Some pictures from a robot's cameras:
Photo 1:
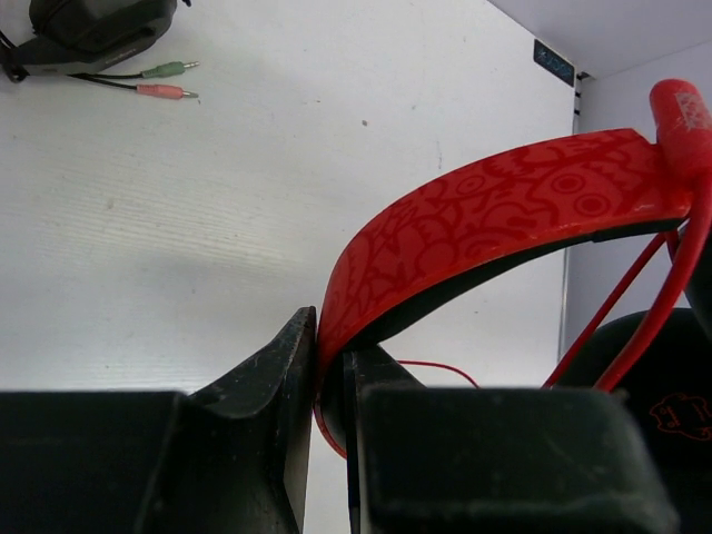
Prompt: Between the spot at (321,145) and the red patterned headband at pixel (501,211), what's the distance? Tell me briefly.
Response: That's roughly 36.0cm.

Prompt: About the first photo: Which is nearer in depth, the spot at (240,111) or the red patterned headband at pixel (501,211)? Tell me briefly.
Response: The red patterned headband at pixel (501,211), I think.

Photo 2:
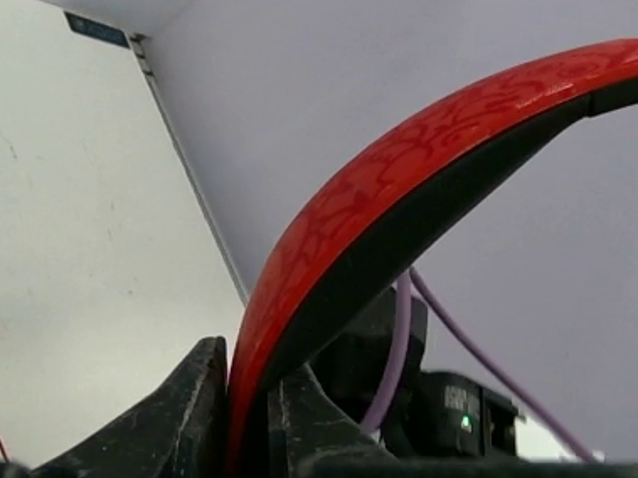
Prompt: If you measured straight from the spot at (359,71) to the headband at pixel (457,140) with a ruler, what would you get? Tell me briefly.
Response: Roughly 80.0cm.

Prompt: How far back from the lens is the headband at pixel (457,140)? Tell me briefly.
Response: Approximately 10.3cm.

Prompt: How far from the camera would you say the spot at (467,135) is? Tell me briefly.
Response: 10.3cm from the camera.

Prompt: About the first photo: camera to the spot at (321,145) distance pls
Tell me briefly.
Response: Depth: 42.0cm.

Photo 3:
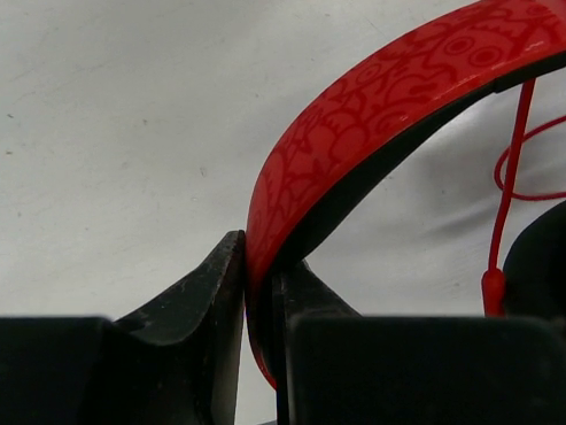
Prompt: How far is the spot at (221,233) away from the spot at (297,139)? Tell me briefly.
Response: Estimated: 18.7cm.

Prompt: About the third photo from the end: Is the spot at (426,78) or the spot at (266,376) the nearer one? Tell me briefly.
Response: The spot at (266,376) sits closer.

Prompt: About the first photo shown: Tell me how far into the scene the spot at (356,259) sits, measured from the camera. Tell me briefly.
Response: Approximately 10.0cm.

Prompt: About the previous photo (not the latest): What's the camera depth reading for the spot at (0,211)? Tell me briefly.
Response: Approximately 61.7cm.

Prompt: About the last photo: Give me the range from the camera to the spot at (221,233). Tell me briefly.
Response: Looks like 29.4cm.

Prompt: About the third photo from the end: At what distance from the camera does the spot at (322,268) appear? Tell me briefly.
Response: Roughly 42.3cm.

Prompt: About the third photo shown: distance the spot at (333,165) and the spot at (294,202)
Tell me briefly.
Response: That's roughly 1.3cm.

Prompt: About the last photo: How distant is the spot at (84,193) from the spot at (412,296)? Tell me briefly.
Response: roughly 22.5cm

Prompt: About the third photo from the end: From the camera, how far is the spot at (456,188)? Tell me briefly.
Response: 8.9cm.

